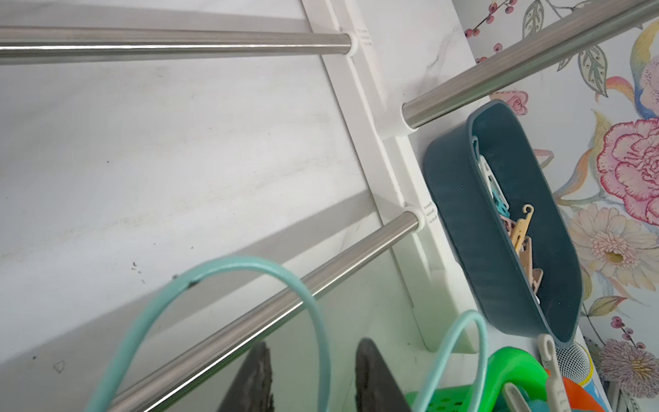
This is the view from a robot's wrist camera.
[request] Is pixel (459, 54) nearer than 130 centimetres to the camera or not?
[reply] Yes
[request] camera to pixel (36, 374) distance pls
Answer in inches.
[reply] Around 6.1 inches
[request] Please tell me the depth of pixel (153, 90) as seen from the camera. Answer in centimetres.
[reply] Around 20.5 centimetres
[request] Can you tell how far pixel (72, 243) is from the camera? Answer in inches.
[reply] Around 6.6 inches
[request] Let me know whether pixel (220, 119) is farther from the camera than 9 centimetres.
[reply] Yes
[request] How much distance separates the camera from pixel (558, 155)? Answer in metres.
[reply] Around 0.600 metres
